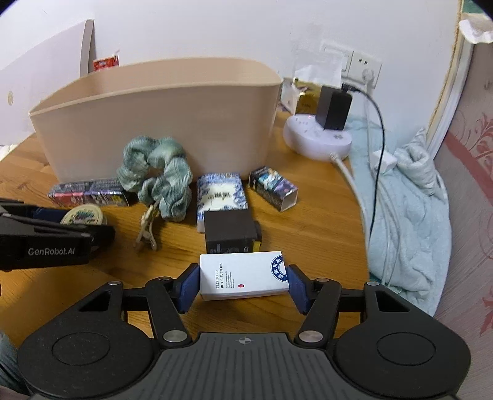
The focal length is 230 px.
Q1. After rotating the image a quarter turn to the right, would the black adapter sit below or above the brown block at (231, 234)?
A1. below

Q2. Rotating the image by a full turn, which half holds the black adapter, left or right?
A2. right

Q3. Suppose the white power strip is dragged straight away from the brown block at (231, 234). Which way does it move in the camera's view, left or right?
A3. right

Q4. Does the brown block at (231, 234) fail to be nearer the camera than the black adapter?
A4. no

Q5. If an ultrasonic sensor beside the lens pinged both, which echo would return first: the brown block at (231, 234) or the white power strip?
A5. the brown block

